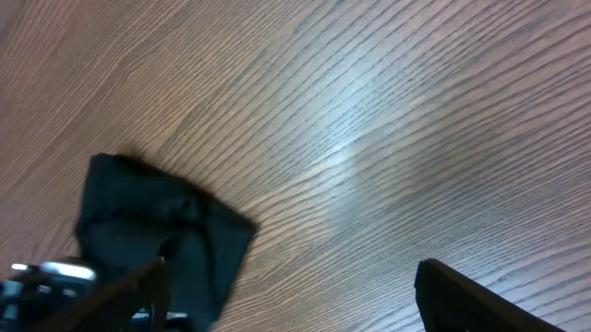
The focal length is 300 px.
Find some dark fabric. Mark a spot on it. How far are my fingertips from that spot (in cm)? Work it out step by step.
Where the fingertips would meet: at (292, 274), depth ≈ 9.5 cm
Dark fabric: at (150, 217), depth ≈ 34.5 cm
Ahead = object depth - fingertip depth = 34.5 - 9.5 = 25.0 cm
Right of the fingertips ≈ -16.4 cm
Down from the fingertips ≈ 2.6 cm
Straight-line distance = √(ahead² + right² + down²) = √(25.0² + (-16.4)² + 2.6²) = 30.0 cm
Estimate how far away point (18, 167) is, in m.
0.43
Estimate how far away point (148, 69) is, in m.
0.34
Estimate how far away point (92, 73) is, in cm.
36.4
